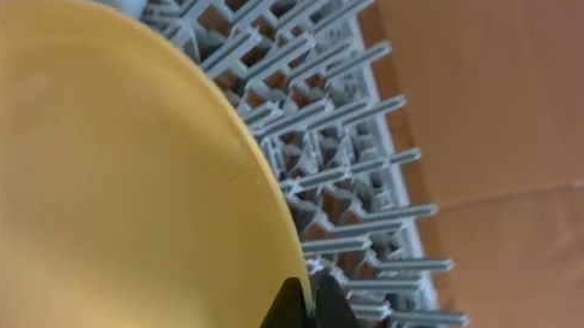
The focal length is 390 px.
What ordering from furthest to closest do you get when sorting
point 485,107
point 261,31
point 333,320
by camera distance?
point 485,107 > point 261,31 > point 333,320

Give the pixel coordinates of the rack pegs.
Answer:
(366, 133)

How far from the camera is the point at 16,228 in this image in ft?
0.497

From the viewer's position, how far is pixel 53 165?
0.478ft

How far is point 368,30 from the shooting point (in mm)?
536

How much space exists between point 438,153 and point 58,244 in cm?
46.2

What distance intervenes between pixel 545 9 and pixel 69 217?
482 millimetres

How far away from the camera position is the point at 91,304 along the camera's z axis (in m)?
0.150

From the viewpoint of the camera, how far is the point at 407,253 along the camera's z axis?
1.295ft

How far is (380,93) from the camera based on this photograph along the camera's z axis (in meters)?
0.523

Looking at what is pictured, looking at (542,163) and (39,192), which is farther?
(542,163)

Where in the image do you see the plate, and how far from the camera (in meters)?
(77, 193), 0.145 meters

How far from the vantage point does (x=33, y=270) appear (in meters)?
0.152

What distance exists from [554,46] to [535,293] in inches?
10.99

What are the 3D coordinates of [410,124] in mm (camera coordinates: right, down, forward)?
(164, -54, 537)

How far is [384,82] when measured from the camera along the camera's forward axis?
534 millimetres

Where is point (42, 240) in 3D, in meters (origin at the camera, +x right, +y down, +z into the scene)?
(-0.095, 0.029, 0.151)

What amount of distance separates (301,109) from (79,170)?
0.255m
